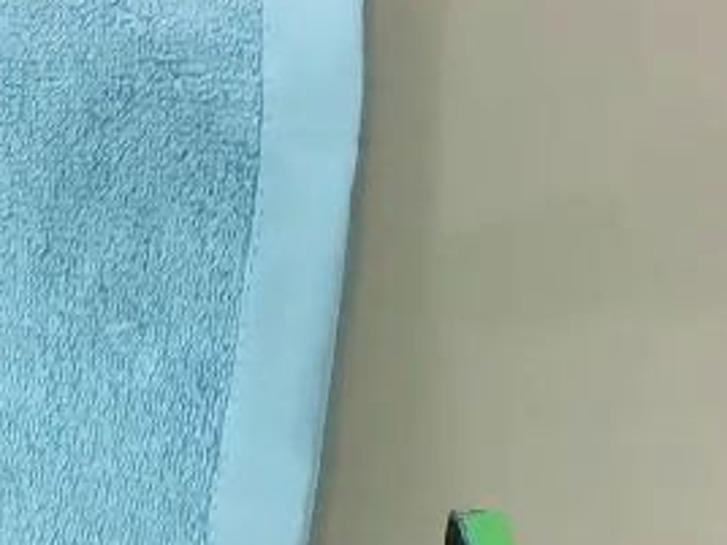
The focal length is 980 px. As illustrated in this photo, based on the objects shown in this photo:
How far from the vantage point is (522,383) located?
0.204m

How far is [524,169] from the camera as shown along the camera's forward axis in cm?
19.5

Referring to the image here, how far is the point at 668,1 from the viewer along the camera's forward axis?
0.188 m

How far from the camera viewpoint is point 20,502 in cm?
20.4

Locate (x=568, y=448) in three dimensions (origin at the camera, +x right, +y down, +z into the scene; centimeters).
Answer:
(4.5, 3.7, 20.8)

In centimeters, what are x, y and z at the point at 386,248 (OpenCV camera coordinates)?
(0.5, -0.5, 19.7)

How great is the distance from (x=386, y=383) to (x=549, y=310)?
3.7 centimetres

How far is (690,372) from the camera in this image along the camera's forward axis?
205mm

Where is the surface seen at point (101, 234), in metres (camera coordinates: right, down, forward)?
(-0.052, -0.008, 0.192)

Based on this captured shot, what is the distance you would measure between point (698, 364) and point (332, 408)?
0.080 meters

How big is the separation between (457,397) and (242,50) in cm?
8.3

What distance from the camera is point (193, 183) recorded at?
0.191 meters

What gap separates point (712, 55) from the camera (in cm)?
19.1

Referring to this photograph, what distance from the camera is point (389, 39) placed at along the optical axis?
0.617ft

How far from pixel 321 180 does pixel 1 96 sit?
66 millimetres

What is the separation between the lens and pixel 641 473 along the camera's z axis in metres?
0.210

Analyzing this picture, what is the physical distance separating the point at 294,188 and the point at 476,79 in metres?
0.042

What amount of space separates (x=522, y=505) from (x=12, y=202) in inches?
4.98
